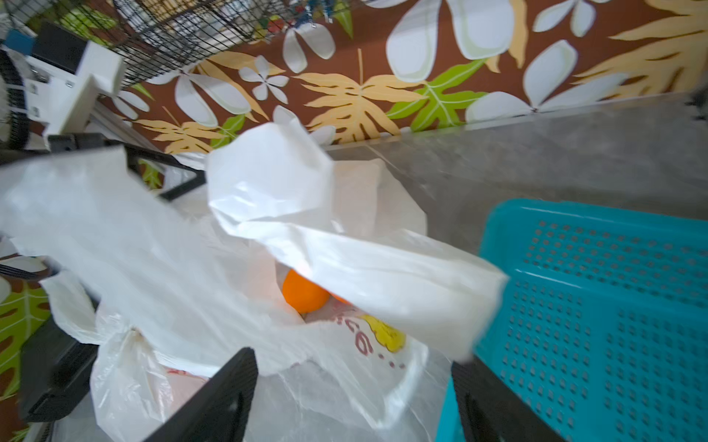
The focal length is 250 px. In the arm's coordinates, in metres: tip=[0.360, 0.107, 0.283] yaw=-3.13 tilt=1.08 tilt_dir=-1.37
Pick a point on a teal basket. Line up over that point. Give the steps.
Teal basket: pixel (593, 343)
Spot straight below the gripper: (425, 385)
Offset right in the picture ≈ 0.186 m
Offset up in the picture ≈ 0.037 m
Picture right, in the arm's axes = (cos(yaw), sin(yaw)) = (cos(-3.13), sin(-3.13)) = (-1.000, -0.012)
Picture up, in the arm's axes = (-sin(yaw), cos(yaw)) = (0.012, -1.000)
Move = offset right * picture right + offset up * picture up = 0.186 * (-1.000, -0.012) + 0.037 * (0.012, -1.000) = (-0.186, -0.039) m
Target = tip + move = (0.360, 0.107) + (-0.186, -0.039) = (0.174, 0.068) m
Length of the move = sqrt((-0.186)^2 + (-0.039)^2) = 0.190 m
Lined up already (within 0.02 m)? 0.190 >= 0.02, so no
